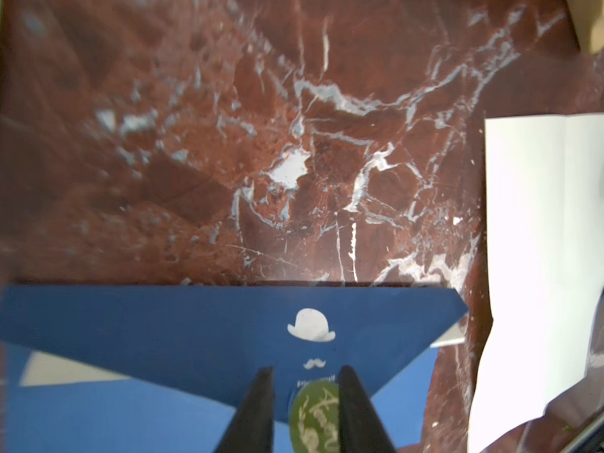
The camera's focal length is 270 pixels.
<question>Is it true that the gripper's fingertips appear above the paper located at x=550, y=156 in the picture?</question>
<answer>No.</answer>
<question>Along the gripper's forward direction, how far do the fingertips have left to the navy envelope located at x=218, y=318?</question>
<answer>Approximately 0.02 metres.</answer>
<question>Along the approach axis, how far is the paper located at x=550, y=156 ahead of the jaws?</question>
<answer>The paper located at x=550, y=156 is 0.14 metres ahead.</answer>
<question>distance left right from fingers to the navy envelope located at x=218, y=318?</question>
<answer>Roughly 0.04 metres to the left.</answer>
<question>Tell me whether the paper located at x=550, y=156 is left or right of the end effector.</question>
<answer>My answer: right.</answer>
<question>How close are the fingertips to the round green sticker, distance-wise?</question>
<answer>I'd put it at 0.01 metres.</answer>
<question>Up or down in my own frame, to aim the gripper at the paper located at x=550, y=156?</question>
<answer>It's up in the gripper's frame.</answer>
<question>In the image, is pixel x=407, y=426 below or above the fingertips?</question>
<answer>Pixel x=407, y=426 appears below the fingertips in the image.</answer>
